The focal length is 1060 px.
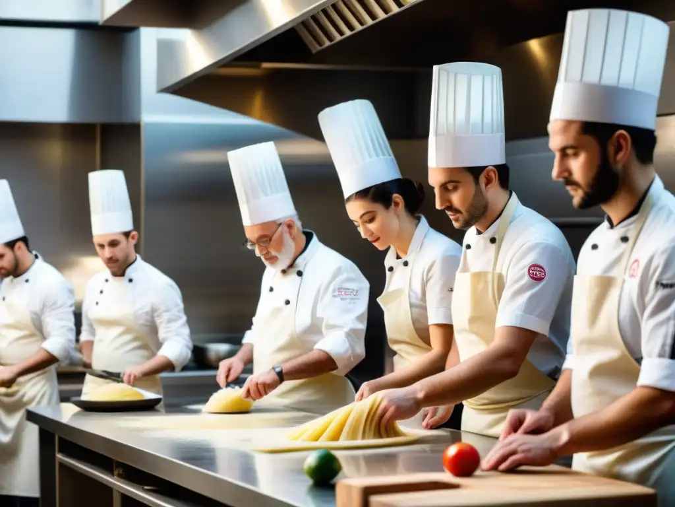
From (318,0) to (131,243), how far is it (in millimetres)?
2392

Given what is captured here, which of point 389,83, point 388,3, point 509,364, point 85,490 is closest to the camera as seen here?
point 509,364

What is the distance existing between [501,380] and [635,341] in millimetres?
492

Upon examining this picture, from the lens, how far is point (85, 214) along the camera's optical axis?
5.73 meters

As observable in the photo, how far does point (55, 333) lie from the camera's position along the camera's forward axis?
4.89m

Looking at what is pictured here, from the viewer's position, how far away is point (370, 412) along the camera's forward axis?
2.51 m

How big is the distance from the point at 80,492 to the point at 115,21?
71.7 inches

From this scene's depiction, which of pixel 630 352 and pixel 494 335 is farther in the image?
pixel 494 335

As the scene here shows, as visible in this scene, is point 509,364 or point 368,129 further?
point 368,129

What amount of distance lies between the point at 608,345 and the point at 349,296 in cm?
160

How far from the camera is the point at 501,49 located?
3834 mm

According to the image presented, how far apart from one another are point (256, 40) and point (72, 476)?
1.59 metres

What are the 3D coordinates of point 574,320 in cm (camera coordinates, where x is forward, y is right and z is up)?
(216, 48, -14)

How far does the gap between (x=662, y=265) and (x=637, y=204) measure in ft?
0.50

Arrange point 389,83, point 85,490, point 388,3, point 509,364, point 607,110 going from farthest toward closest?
point 389,83
point 85,490
point 388,3
point 509,364
point 607,110

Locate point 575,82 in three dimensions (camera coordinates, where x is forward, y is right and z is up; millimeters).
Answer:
(2047, 459, 330)

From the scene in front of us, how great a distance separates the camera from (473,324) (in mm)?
2730

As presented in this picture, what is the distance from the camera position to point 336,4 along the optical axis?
3.26m

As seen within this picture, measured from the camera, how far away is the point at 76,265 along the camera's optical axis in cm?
571

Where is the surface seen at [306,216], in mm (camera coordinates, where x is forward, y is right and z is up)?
(5383, -156, 186)

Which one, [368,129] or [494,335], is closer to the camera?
[494,335]

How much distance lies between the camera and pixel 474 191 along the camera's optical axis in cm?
270

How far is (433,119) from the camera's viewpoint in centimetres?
276
